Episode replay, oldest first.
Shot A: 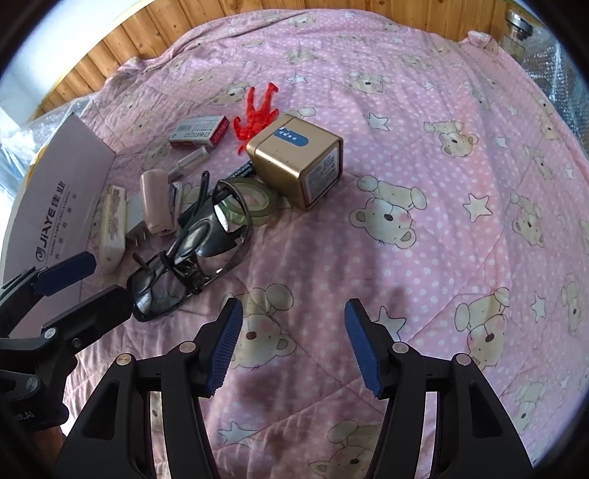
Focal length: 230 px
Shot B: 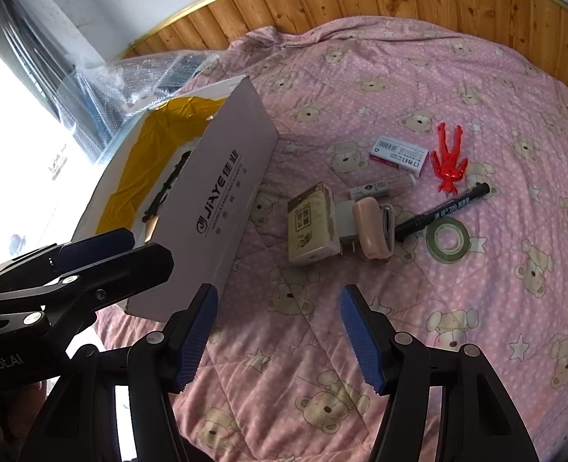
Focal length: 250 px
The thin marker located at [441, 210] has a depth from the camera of 22cm.
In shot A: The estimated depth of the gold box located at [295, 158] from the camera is 13cm.
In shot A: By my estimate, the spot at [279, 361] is 14cm from the camera.
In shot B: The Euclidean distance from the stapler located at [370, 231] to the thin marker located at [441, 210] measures 9cm.
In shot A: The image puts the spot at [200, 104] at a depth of 26cm.
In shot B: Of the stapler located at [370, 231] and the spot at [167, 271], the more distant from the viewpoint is the stapler located at [370, 231].
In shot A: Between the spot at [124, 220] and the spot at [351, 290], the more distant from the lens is the spot at [124, 220].
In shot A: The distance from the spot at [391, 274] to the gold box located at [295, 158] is 10cm.
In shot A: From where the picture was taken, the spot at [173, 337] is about 15cm away.
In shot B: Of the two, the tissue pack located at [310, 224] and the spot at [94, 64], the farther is the spot at [94, 64].
